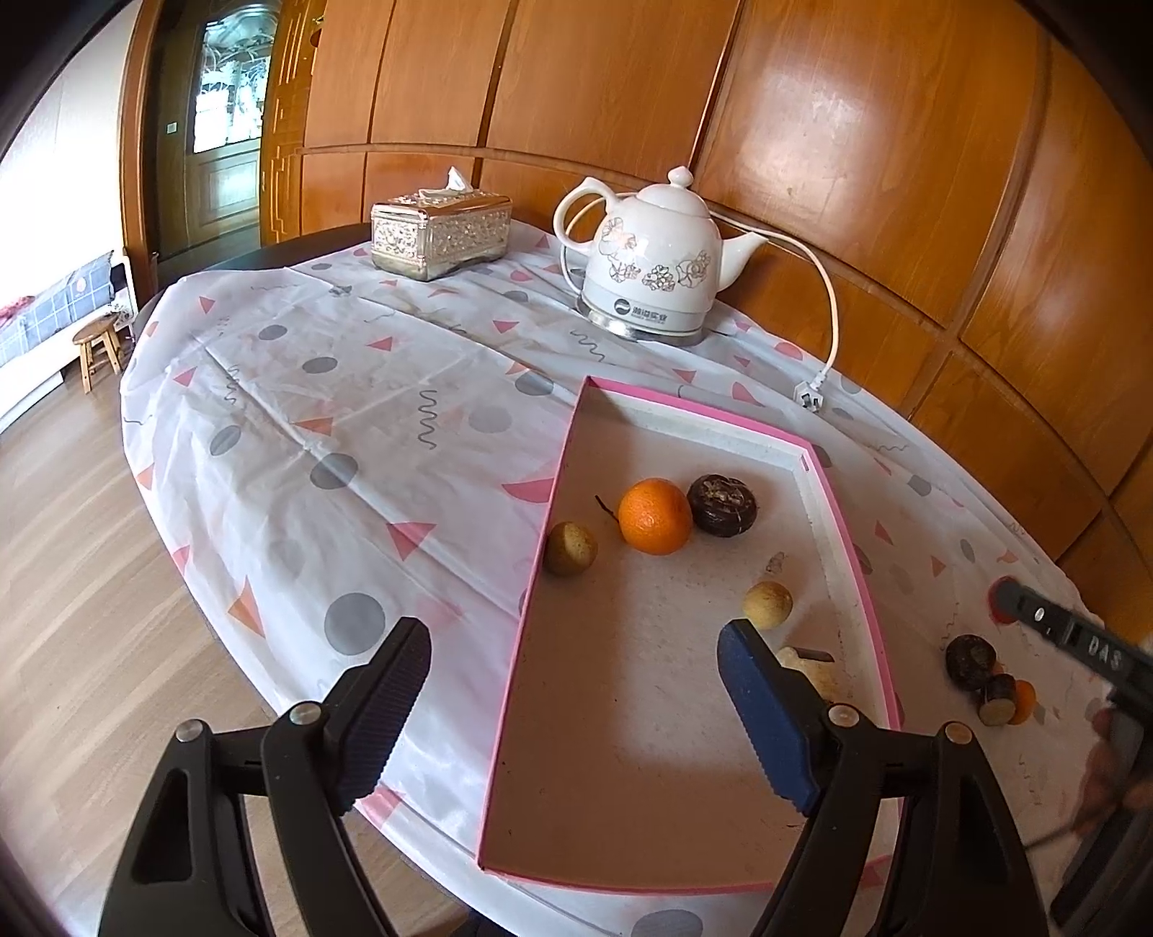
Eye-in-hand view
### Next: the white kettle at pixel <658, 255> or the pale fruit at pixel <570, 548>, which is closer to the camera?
pale fruit

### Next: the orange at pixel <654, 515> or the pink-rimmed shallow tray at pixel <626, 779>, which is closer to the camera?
pink-rimmed shallow tray

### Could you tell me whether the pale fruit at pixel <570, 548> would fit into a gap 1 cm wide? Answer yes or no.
No.

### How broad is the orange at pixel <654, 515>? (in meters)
0.037

